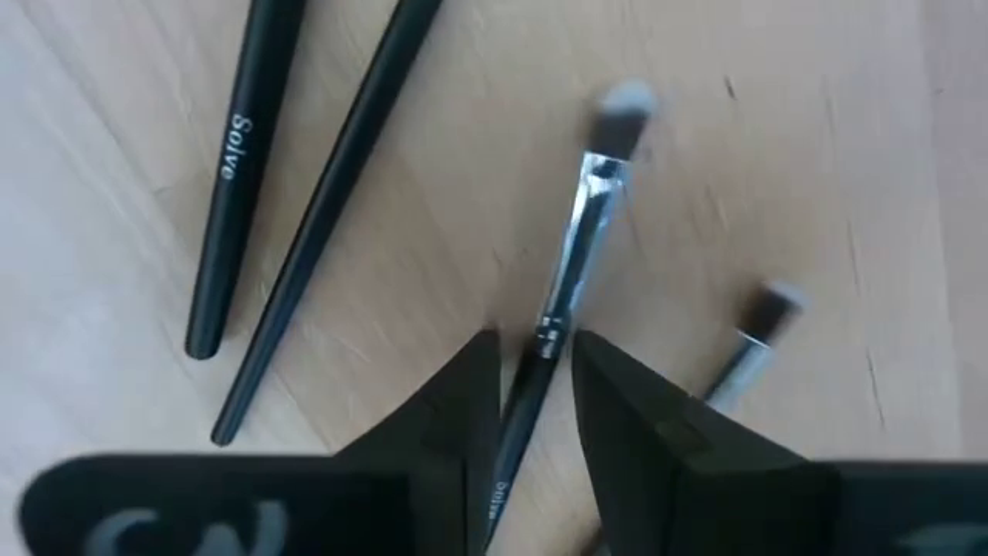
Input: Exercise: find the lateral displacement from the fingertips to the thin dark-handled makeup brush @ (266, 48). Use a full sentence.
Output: Lining my fingers up with the thin dark-handled makeup brush @ (266, 48) takes a sideways move of 45 millimetres left.
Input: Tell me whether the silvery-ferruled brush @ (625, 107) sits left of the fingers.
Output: Nope
